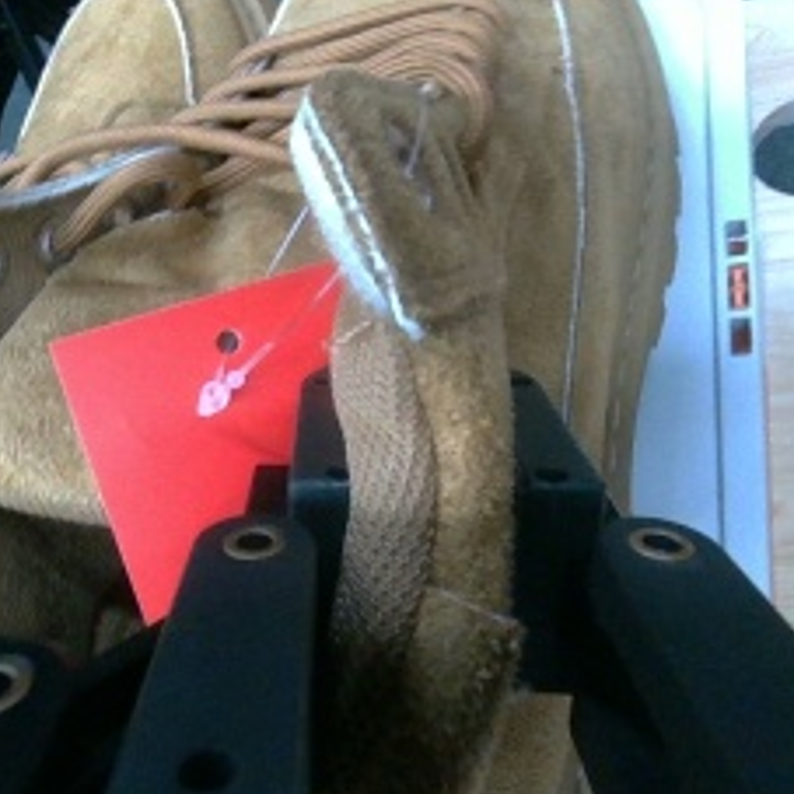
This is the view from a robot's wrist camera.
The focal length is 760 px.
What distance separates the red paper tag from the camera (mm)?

127

